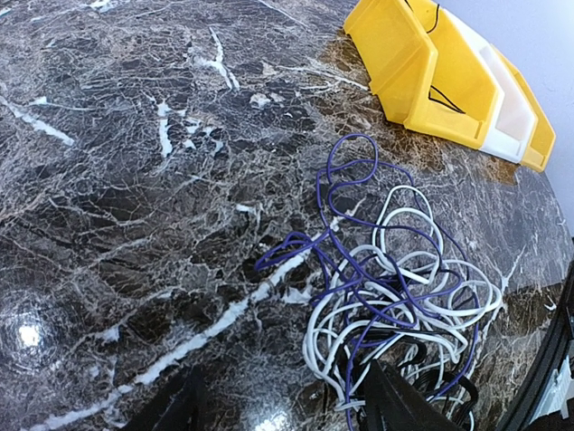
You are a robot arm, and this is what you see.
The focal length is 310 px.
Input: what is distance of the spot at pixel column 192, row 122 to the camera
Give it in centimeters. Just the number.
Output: 17
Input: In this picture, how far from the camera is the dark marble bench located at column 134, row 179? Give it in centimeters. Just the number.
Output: 15
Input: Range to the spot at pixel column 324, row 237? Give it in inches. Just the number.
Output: 7
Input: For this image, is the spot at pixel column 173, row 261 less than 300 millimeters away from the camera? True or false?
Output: True.
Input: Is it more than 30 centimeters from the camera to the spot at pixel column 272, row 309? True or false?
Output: False.
